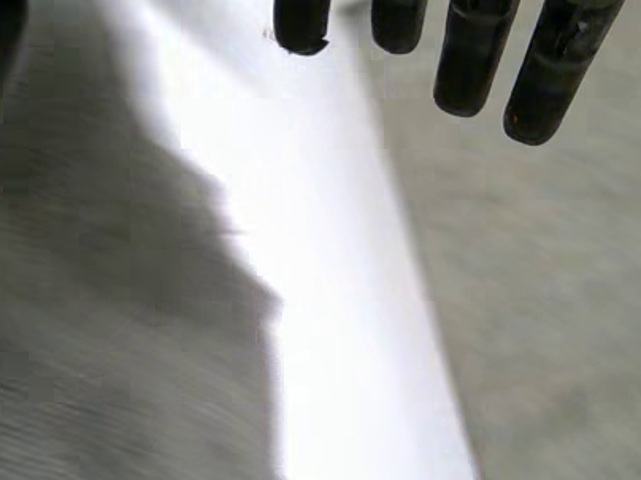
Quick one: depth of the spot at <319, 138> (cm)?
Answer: 59.1 centimeters
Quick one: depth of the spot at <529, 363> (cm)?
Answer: 63.4 centimeters
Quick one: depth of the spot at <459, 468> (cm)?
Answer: 57.8 centimeters
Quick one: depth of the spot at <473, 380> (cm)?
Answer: 65.4 centimeters
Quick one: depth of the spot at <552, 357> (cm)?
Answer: 62.5 centimeters
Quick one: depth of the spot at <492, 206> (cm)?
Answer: 70.7 centimeters
